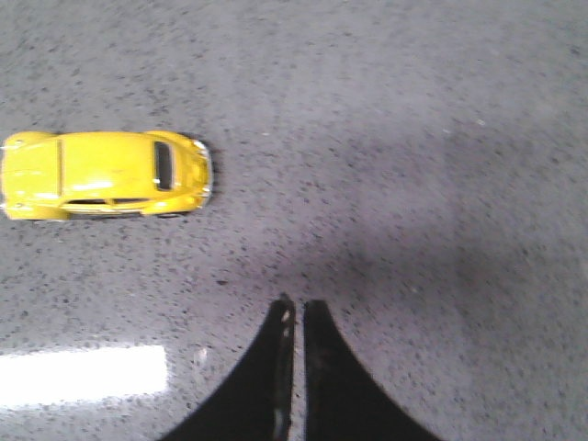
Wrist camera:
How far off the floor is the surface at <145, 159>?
4 centimetres
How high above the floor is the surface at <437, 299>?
0 centimetres
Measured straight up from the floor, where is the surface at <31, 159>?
3 centimetres
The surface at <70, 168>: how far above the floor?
4 centimetres
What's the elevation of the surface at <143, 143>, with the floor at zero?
4 centimetres
